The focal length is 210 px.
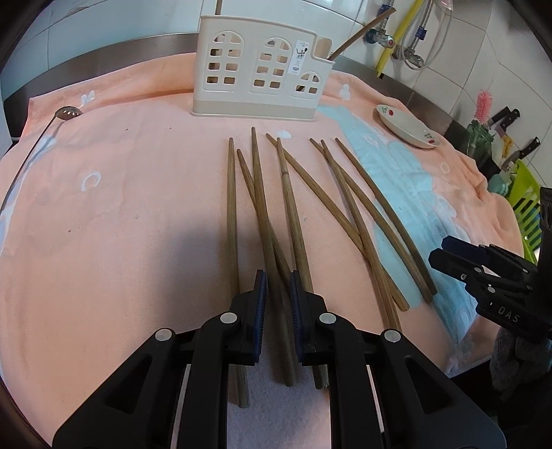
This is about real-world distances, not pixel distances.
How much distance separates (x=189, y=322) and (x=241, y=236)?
0.070m

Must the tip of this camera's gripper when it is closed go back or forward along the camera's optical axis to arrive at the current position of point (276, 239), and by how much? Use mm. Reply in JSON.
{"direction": "forward", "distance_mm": 24}

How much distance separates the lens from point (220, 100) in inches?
9.44

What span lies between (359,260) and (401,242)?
65mm

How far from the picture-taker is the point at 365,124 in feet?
1.245

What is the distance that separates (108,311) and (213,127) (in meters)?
0.225

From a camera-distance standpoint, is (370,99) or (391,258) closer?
(391,258)

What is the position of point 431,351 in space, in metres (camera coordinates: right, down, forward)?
(0.126, 0.106, 0.117)

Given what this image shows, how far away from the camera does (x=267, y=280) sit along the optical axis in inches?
5.23

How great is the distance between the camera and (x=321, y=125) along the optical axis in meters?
0.308

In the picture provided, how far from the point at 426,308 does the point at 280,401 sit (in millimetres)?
144

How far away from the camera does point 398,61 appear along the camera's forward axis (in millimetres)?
402

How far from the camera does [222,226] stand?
0.150m

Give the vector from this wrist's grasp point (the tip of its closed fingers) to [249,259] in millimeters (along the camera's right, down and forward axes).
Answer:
(-19, -11, 9)

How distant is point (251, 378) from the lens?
0.093m

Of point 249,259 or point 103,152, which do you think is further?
point 103,152

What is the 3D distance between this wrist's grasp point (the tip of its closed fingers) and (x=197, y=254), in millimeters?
55

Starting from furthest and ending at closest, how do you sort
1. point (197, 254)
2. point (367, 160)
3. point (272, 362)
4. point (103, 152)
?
1. point (367, 160)
2. point (103, 152)
3. point (197, 254)
4. point (272, 362)

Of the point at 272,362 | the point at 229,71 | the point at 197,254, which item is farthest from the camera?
the point at 229,71

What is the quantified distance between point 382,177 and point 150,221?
0.872 feet

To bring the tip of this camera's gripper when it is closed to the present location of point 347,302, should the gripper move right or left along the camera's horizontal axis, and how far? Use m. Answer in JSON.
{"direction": "right", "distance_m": 0.048}

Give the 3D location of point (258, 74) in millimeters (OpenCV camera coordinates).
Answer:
(-25, -190, 222)

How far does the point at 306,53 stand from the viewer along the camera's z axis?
0.689 ft

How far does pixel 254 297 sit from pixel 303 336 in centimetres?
3.2

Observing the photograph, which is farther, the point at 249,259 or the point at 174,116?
the point at 174,116

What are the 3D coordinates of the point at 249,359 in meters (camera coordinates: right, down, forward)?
(-0.010, 0.047, 0.062)

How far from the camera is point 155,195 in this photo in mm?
151
